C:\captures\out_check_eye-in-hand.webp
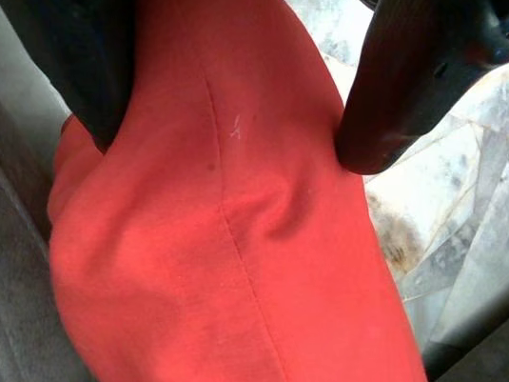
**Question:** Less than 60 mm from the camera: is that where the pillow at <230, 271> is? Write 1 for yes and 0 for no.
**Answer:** 0

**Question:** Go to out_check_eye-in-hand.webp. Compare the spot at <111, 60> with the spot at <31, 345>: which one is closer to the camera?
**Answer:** the spot at <111, 60>

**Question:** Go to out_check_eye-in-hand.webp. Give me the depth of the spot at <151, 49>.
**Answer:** about 73 mm

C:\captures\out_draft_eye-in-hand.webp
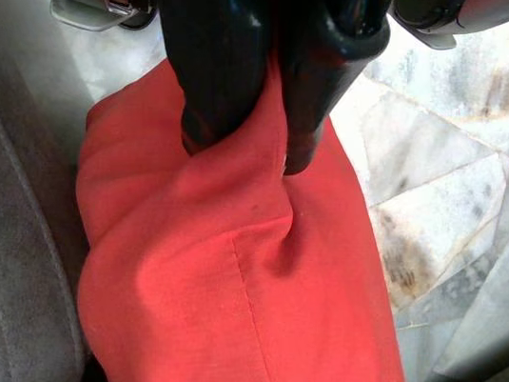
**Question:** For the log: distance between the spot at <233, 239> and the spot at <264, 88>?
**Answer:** about 30 mm

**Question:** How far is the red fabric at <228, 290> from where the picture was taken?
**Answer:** about 82 mm

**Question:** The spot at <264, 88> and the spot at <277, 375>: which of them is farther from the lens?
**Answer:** the spot at <277, 375>

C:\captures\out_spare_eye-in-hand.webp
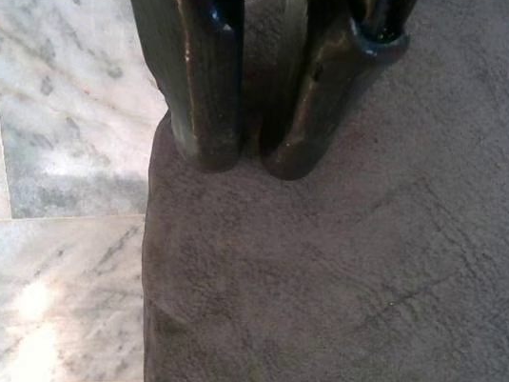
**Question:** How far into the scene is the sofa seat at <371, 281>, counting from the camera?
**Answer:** about 108 mm

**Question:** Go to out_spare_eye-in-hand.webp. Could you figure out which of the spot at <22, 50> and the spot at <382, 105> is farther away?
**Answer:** the spot at <22, 50>

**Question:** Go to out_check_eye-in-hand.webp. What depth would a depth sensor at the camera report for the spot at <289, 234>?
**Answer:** about 84 mm

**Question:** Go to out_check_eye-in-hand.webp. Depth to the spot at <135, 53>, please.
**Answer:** about 72 mm

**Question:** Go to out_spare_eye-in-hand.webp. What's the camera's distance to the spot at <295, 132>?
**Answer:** about 74 mm

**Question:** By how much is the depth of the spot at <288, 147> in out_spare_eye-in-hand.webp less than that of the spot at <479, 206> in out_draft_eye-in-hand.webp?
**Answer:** 736 mm

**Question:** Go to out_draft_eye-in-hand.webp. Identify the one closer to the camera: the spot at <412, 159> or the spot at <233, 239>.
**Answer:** the spot at <233, 239>

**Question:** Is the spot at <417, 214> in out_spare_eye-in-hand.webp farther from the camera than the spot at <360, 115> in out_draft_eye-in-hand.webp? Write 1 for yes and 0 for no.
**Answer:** 0

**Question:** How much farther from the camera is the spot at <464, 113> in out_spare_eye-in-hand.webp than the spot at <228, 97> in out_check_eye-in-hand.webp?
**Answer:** 29 mm

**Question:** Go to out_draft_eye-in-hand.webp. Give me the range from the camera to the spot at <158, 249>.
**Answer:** about 75 mm

